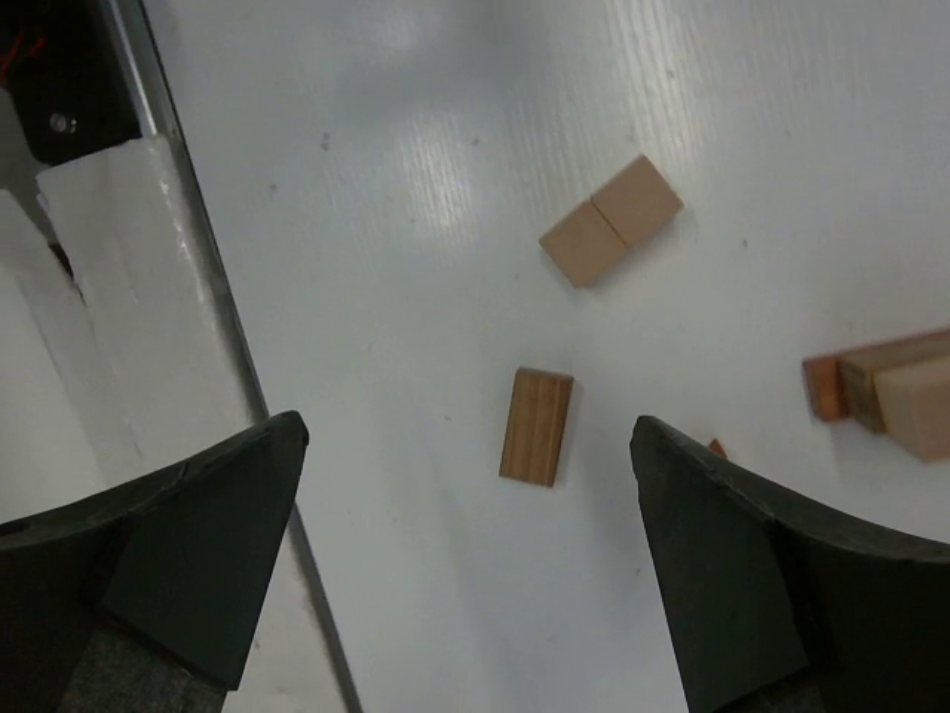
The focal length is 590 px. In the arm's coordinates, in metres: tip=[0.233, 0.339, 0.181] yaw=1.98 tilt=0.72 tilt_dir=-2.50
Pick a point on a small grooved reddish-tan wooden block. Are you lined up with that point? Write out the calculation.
Small grooved reddish-tan wooden block: at (535, 425)
Going straight down, the gripper lands at: (542, 333)
Offset right in the image ≈ -0.002 m
Offset up in the image ≈ -0.047 m
Image right, in the arm's axes = (cos(yaw), sin(yaw)) = (cos(1.98), sin(1.98)) = (-0.398, 0.917)
Image up, in the arm's axes = (-sin(yaw), cos(yaw)) = (-0.917, -0.398)
Move = offset right * image right + offset up * image up = -0.002 * (-0.398, 0.917) + (-0.047) * (-0.917, -0.398) = (0.044, 0.017) m
Target = tip + move = (0.233, 0.339) + (0.044, 0.017) = (0.277, 0.356) m
Distance to move = sqrt(0.044^2 + 0.017^2) = 0.047 m
Lined up (within 0.02 m)? 0.047 >= 0.02, so no
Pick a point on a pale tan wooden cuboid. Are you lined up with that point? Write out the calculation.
Pale tan wooden cuboid: at (609, 222)
Going straight down, the gripper lands at: (542, 333)
Offset right in the image ≈ 0.033 m
Offset up in the image ≈ 0.056 m
Image right, in the arm's axes = (cos(yaw), sin(yaw)) = (cos(1.98), sin(1.98)) = (-0.398, 0.917)
Image up, in the arm's axes = (-sin(yaw), cos(yaw)) = (-0.917, -0.398)
Move = offset right * image right + offset up * image up = 0.033 * (-0.398, 0.917) + 0.056 * (-0.917, -0.398) = (-0.064, 0.008) m
Target = tip + move = (0.233, 0.339) + (-0.064, 0.008) = (0.169, 0.347) m
Distance to move = sqrt((-0.064)^2 + 0.008^2) = 0.064 m
Lined up (within 0.02 m)? 0.064 >= 0.02, so no
